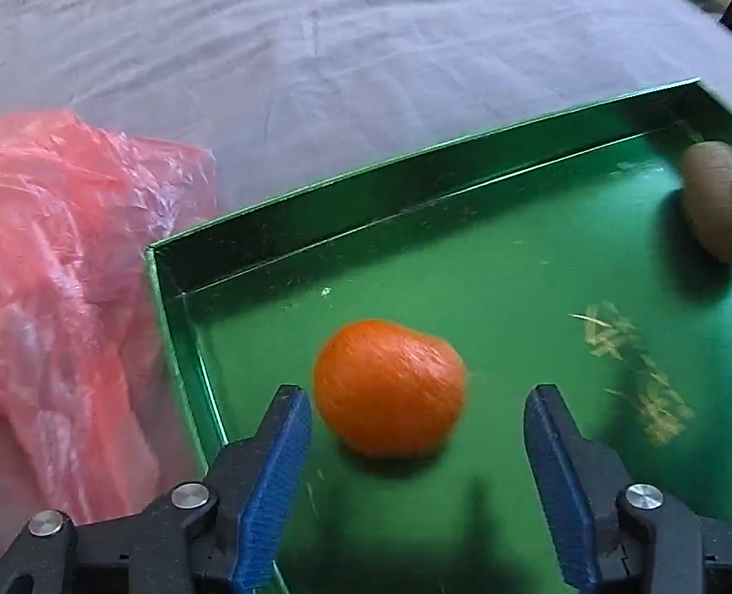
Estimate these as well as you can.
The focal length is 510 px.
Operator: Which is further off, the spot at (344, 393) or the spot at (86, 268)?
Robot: The spot at (86, 268).
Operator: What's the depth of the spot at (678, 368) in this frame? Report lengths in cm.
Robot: 17.8cm.
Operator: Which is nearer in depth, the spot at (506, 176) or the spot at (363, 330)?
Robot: The spot at (363, 330).
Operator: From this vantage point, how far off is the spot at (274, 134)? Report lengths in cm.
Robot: 24.3cm.
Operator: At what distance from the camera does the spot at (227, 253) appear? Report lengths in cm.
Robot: 19.6cm.
